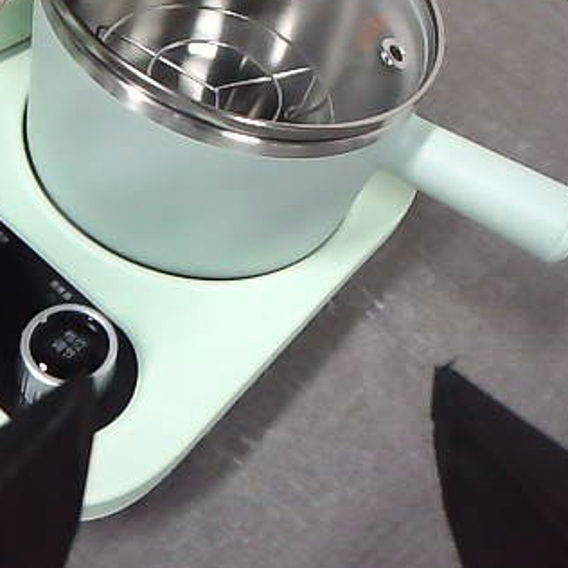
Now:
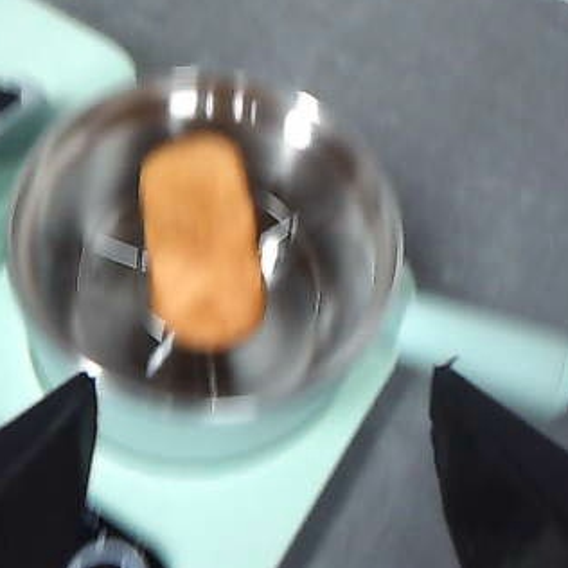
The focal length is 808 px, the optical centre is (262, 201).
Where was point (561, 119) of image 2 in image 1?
[562, 91]
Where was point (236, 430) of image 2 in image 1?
[240, 199]
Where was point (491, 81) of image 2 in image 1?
[498, 47]
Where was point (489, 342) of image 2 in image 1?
[504, 175]
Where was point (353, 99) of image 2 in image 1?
hidden
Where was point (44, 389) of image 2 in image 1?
[30, 171]
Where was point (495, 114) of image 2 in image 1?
[499, 73]
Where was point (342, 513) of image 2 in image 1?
[312, 383]
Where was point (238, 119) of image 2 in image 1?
out of view
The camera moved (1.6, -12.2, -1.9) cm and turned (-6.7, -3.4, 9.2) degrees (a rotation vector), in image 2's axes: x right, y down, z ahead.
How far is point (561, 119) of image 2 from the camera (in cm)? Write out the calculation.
Match in image 1: (562, 91)
Lens distortion: small
With the camera's turn undone = (562, 91) rotated by (6.7, 3.4, -9.2) degrees = (596, -64)
Disparity in y = -64 − 119 = -183 px
Pixels from centre = -64 − 201 = -265 px
Depth = (focal length × move down − pixels from centre × move ahead) / disparity = (808 × (-12.2) − (-265) × (-1.9)) / (-183) = (-9857.6 − 503.5) / (-183) = -10361.1 / (-183) = 56.6 cm
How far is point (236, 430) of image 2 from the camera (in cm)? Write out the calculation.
Match in image 1: (240, 199)
Lens distortion: small
With the camera's turn undone = (240, 199) rotated by (6.7, 3.4, -9.2) degrees = (280, 104)
Disparity in y = 104 − 430 = -326 px
Pixels from centre = 104 − 201 = -97 px
Depth = (focal length × move down − pixels from centre × move ahead) / disparity = (808 × (-12.2) − (-97) × (-1.9)) / (-326) = (-9857.6 − 184.3) / (-326) = -10041.9 / (-326) = 30.8 cm
